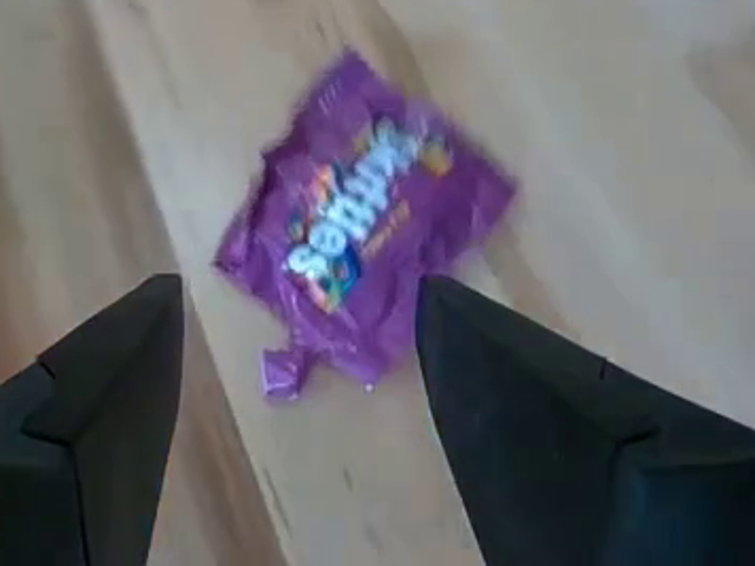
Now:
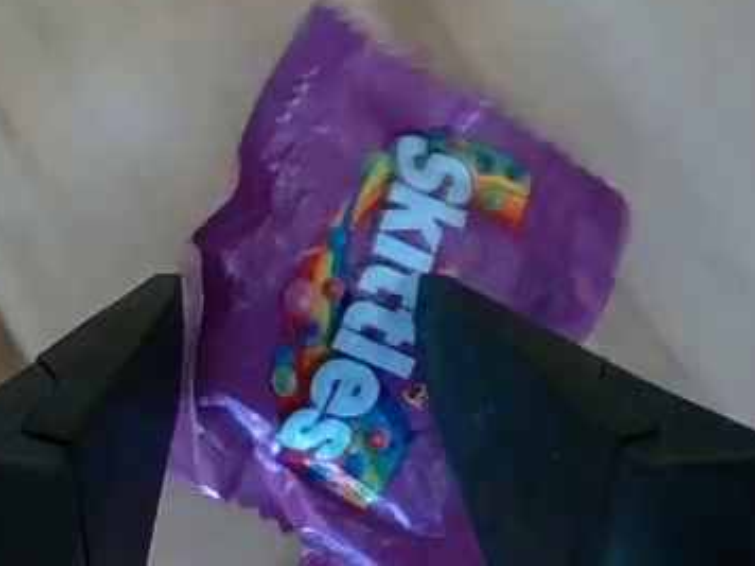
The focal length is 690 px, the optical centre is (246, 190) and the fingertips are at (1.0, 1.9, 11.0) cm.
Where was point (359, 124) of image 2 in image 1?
[361, 112]
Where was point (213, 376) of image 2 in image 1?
[260, 225]
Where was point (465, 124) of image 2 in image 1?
[421, 121]
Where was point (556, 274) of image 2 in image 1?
[460, 204]
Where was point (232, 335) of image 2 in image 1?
[273, 207]
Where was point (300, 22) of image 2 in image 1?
[337, 55]
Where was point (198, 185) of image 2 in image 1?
[271, 136]
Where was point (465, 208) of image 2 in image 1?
[409, 159]
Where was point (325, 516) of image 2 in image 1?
[308, 316]
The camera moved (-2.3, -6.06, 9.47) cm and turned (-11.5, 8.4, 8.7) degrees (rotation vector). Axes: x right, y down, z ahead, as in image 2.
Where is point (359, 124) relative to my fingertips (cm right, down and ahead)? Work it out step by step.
Match in image 1: (361, 112)
Lens distortion: small
Corrected for the turn = (361, 112) rotated by (11.5, -8.4, -8.7) degrees = (237, -41)
Disparity in y = -41 − 124 = -165 px
Pixels from centre = -41 − 190 = -231 px
Depth = (focal length × move down − pixels from centre × move ahead) ÷ disparity = (690 × (-6.06) − (-231) × 9.47) ÷ (-165) = (-4181.4 − (-2187.57)) ÷ (-165) = -1993.83 ÷ (-165) = 12.1 cm
Right of the camera = (x − centre x) × depth ÷ focal length = (359 − 246) × 12.1 ÷ 690 = 2.0 cm
Down from the camera = (y − centre y) × depth ÷ focal length = (124 − 190) × 12.1 ÷ 690 = -1.2 cm
Offset = (right, down, depth) − fingertips = (2.0, -1.2, 12.1) − (1.0, 1.9, 11.0) = (1.0, -3.1, 1.1) cm
If I closed now, would that point be between the fingertips? no
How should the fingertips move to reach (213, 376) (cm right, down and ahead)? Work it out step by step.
Match in image 1: (260, 225)
Lens distortion: small
Corrected for the turn = (260, 225) rotated by (11.5, -8.4, -8.7) degrees = (153, 91)
Disparity in y = 91 − 376 = -285 px
Pixels from centre = 91 − 190 = -99 px
Depth = (focal length × move down − pixels from centre × move ahead) ÷ disparity = (690 × (-6.06) − (-99) × 9.47) ÷ (-285) = (-4181.4 − (-937.53)) ÷ (-285) = -3243.87 ÷ (-285) = 11.4 cm
Right of the camera = (x − centre x) × depth ÷ focal length = (213 − 246) × 11.4 ÷ 690 = -0.5 cm
Down from the camera = (y − centre y) × depth ÷ focal length = (376 − 190) × 11.4 ÷ 690 = 3.1 cm
Offset = (right, down, depth) − fingertips = (-0.5, 3.1, 11.4) − (1.0, 1.9, 11.0) = (-1.5, 1.2, 0.4) cm
If I closed now, would that point be between the fingertips? maybe
